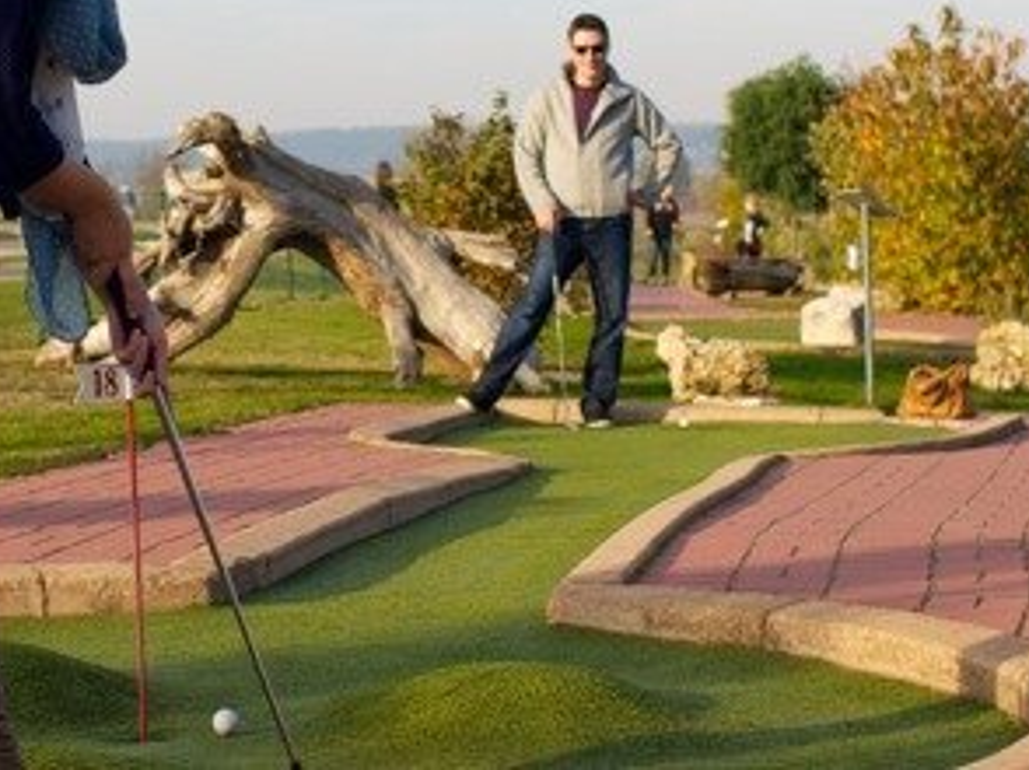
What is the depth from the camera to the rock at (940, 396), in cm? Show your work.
Edges: (894, 411), (976, 411)
True span parallel to the image plane ≈ 36.8 cm
Apparent span = 976 - 894 = 82 px
Focal length ≈ 2900 px
Depth = focal length · true span / apparent span = 2900 · 36.8 / 82 = 1301.5 cm
